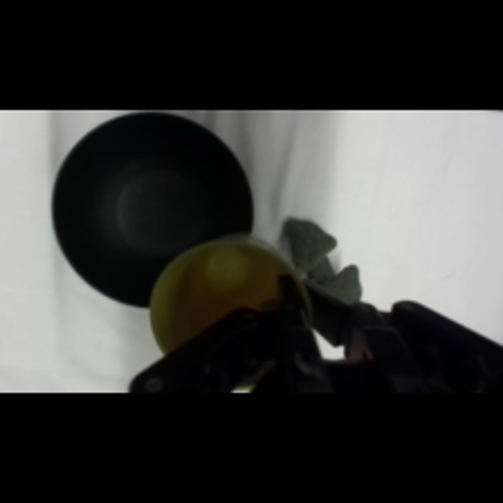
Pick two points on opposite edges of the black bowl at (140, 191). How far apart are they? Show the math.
True span ≈ 17.4 cm
Edge pixels: (68, 256), (222, 143)
Span in pixels = sqrt((222 - 68)^2 + (256 - 143)^2) = 191 px
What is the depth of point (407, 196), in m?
0.39
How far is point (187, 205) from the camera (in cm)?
30.7
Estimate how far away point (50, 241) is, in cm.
27.9
